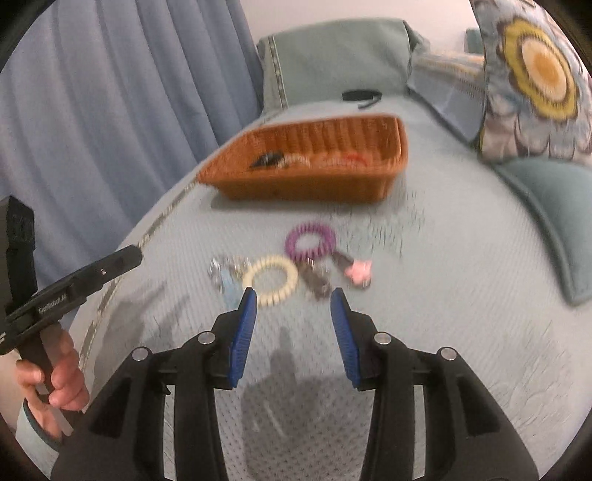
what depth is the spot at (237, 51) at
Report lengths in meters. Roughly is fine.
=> 0.87 meters.
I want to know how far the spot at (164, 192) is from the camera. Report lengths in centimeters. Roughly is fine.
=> I'd estimate 61 centimeters.
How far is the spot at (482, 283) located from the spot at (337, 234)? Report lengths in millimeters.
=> I'd say 159 millimeters.
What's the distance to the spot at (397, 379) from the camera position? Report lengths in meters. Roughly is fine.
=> Looks like 0.05 meters.
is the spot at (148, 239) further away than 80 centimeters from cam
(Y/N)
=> N
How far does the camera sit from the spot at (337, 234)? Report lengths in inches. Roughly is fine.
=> Somewhere near 9 inches.
